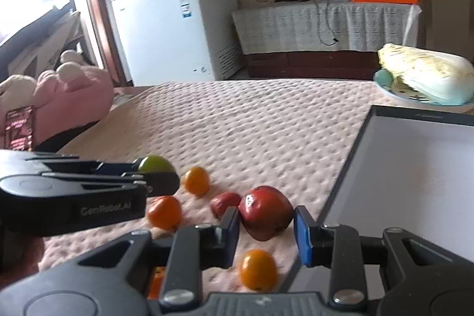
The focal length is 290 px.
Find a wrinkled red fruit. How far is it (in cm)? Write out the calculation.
Pixel: (265, 209)
Opposite edges: (251, 190), (280, 233)
Size in the image = sqrt((280 - 251)^2 + (233 - 190)^2) = 52 px
Physical size ≈ 2.6 cm
Distance from the camera = focal length * physical size / size in the image = 290 * 2.6 / 52 = 14.5 cm
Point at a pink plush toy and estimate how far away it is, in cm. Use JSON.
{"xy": [69, 96], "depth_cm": 51.2}
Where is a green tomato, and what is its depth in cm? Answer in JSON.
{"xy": [152, 164], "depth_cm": 22.8}
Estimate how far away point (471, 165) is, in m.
0.290
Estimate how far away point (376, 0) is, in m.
1.507
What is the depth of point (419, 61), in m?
0.427
